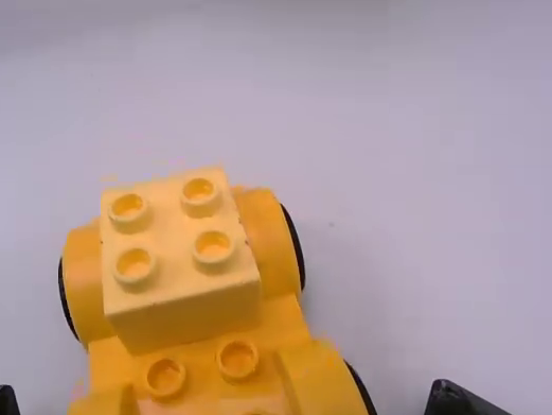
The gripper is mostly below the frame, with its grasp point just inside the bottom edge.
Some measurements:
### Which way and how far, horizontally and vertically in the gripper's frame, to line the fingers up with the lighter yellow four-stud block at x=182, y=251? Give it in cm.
0.9 cm left / 3.5 cm up.

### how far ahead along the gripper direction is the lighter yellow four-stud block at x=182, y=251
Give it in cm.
Approximately 0.9 cm.

